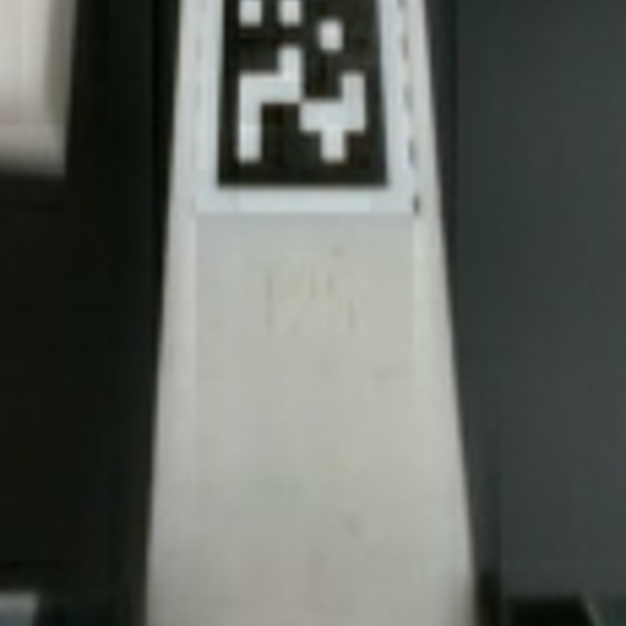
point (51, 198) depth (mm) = 206
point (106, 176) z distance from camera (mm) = 208
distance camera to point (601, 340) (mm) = 219
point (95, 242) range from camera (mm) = 206
